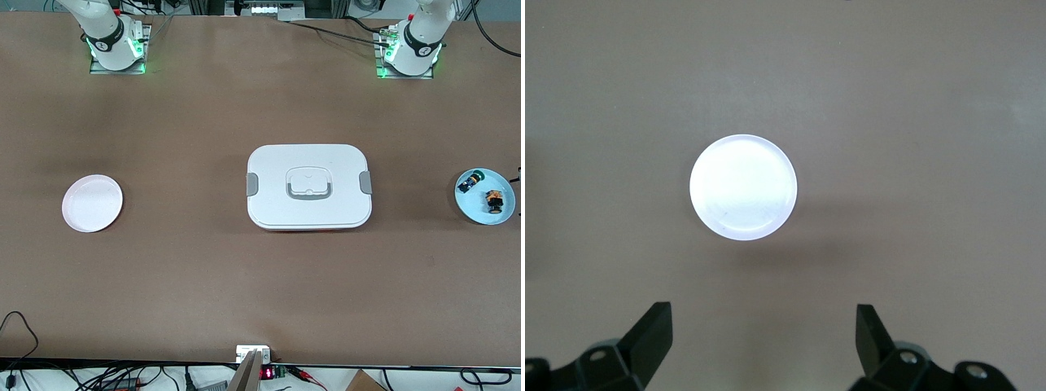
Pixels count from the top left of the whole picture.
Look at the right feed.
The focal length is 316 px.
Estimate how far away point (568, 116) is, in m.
0.533
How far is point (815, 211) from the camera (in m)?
0.577
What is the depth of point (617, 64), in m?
0.526
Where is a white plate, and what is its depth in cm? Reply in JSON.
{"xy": [744, 187], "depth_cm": 56.0}
